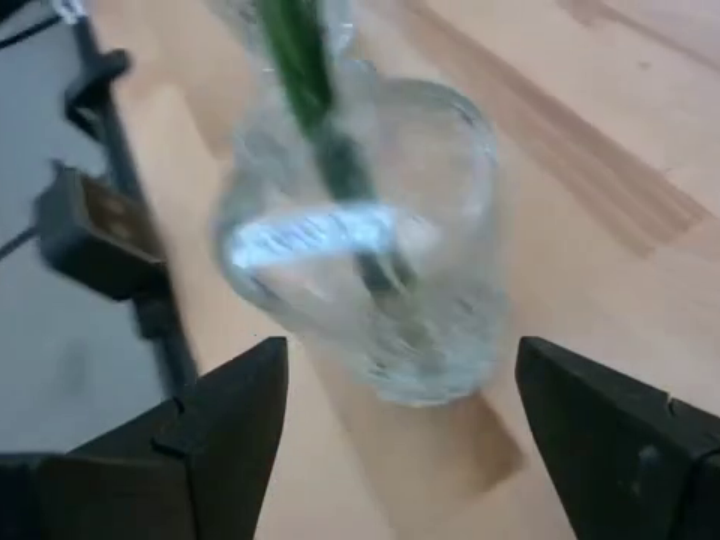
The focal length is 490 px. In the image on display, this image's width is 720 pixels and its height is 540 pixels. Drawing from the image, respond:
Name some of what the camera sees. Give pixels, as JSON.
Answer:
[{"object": "green stem", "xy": [306, 90]}, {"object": "smaller vase", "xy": [360, 239]}]

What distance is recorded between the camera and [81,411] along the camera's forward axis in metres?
1.325

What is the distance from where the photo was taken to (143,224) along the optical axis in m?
0.241

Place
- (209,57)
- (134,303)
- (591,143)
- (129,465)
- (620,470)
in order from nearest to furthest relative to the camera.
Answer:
(129,465) < (620,470) < (591,143) < (134,303) < (209,57)

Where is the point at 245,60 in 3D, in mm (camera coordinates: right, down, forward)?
(-71, -129, 300)

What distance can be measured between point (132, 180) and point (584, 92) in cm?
24.1

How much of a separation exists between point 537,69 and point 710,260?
0.358ft

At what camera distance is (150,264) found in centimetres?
22.5

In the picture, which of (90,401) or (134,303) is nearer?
(134,303)

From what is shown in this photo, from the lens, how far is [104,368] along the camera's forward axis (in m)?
1.369

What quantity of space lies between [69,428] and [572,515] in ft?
5.030

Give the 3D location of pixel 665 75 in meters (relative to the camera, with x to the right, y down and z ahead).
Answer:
(0.118, -0.075, 0.189)

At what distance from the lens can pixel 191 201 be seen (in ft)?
0.837

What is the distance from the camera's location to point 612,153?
0.181m

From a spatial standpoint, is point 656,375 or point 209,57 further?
point 209,57

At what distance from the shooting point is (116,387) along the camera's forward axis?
1322 millimetres

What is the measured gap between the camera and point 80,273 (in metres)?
0.210

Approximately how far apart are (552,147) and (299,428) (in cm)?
14.4
